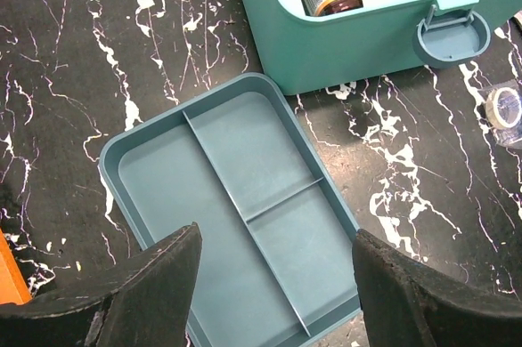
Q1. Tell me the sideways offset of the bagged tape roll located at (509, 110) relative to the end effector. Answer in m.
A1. right 0.213 m

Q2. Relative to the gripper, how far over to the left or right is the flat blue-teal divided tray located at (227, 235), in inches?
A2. left 1.7 in

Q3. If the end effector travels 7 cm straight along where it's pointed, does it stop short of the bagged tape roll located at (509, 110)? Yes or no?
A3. yes

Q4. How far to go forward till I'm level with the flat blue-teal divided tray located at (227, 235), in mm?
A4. 81 mm

